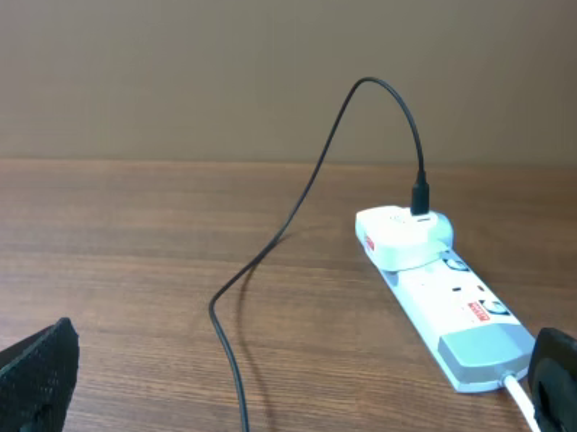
Because of the black plug at pixel [421, 196], which side of the frame is the safe lane, left or right?
[1] right
[2] left
Answer: 2
If the black plug at pixel [421, 196] were shoved to the right across the picture, would it head toward the edge or the middle?
[1] the middle
[2] the edge
Answer: 2
